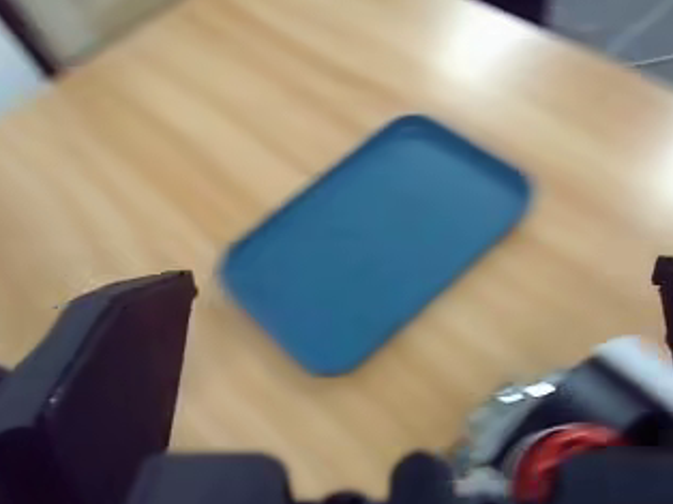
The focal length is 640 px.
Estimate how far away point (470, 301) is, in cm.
47.7
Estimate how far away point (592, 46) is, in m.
1.78
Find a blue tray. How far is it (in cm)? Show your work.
Location: (404, 215)
Edges: (267, 330), (476, 146)
Size in the image = sqrt((476 - 267)**2 + (330 - 146)**2) = 278 px
Real size ~ 23.9 cm
Depth = focal length * real size / size in the image = 640 * 23.9 / 278 = 55.0 cm
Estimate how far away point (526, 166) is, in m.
0.54
